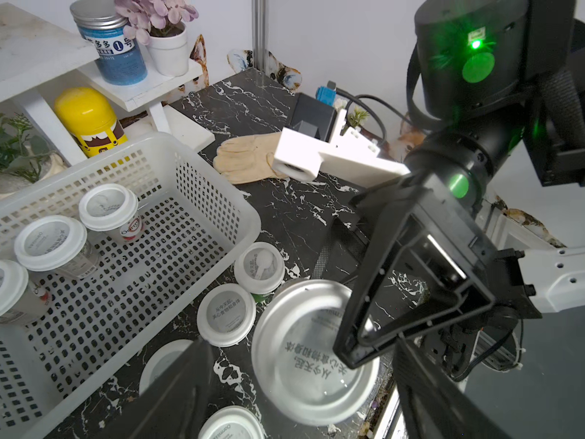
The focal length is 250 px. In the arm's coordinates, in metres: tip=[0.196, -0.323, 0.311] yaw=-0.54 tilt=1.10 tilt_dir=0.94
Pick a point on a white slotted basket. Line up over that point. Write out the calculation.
White slotted basket: at (33, 371)
Where the gripper would land: (290, 367)
Offset right in the picture ≈ -0.288 m
Offset up in the picture ≈ 0.015 m
Picture right, in the arm's axes = (cos(yaw), sin(yaw)) = (cos(-0.54), sin(-0.54)) = (0.858, -0.514)
Picture up, in the arm's axes = (-sin(yaw), cos(yaw)) = (0.514, 0.858)
Move = offset right × picture right + offset up × picture up = -0.288 × (0.858, -0.514) + 0.015 × (0.514, 0.858) = (-0.239, 0.161) m
New position = tip + move = (0.196, -0.323) + (-0.239, 0.161) = (-0.043, -0.162) m
Distance to move = √((-0.239)² + 0.161²) = 0.288 m
Lined up already (within 0.02 m)? 0.288 ≥ 0.02, so no
